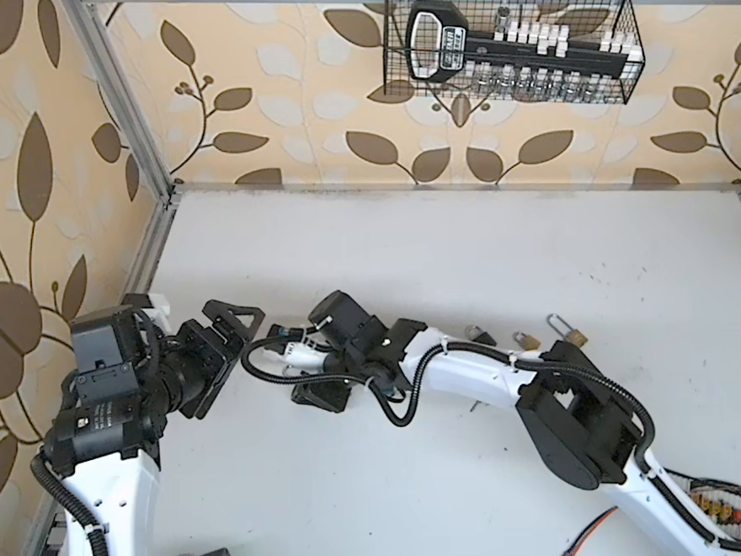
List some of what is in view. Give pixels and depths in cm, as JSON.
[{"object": "socket set black holder", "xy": [533, 51], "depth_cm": 83.9}]
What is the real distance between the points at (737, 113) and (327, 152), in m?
0.763
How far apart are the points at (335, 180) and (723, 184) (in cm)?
79.1
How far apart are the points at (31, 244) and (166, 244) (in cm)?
29.5
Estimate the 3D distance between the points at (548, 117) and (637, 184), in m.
0.270
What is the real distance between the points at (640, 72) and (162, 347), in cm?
70.3
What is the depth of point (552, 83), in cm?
89.8
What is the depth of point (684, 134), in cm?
116.2
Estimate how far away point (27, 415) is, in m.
0.864
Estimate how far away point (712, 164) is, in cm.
122.0
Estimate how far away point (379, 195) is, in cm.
122.8
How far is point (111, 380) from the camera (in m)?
0.561
